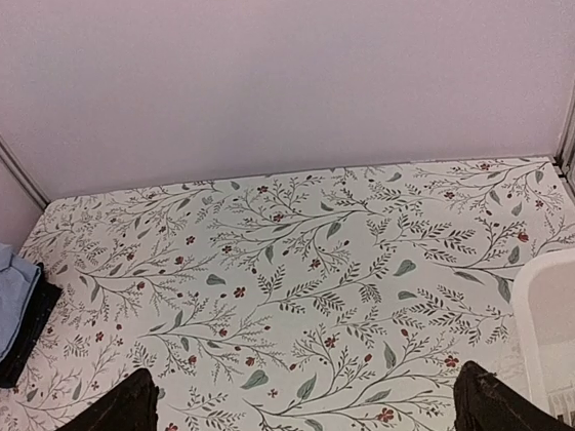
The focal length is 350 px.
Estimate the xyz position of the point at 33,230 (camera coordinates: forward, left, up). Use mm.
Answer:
(706, 628, -39)

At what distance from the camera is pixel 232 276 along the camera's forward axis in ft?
1.562

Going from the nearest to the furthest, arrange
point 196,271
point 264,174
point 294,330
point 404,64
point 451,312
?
point 451,312 → point 294,330 → point 404,64 → point 196,271 → point 264,174

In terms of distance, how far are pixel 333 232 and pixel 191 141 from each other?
0.990 ft

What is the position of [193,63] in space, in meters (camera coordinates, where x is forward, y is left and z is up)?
(0.479, 0.143, 0.228)

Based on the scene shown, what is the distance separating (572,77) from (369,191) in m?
0.383

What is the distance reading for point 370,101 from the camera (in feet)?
1.603

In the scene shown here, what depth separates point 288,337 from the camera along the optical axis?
15.58 inches

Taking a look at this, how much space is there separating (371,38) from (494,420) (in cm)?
45.8

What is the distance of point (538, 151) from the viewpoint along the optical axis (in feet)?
1.611

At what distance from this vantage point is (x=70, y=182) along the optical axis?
2.377 ft

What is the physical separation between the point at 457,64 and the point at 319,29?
0.656 feet

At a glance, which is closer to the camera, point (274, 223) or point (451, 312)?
point (451, 312)

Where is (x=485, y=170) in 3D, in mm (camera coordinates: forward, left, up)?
(488, -312, 70)

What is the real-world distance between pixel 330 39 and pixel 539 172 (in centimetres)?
38.7

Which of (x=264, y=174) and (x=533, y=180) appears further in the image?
(x=264, y=174)

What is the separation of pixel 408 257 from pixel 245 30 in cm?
37.4

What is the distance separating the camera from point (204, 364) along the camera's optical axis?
1.294ft

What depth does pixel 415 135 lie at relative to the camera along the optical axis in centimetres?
52.1

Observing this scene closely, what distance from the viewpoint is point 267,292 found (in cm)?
44.5

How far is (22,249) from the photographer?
2.192 feet

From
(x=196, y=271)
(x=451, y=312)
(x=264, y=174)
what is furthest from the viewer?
(x=264, y=174)

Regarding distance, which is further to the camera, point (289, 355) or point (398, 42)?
point (398, 42)
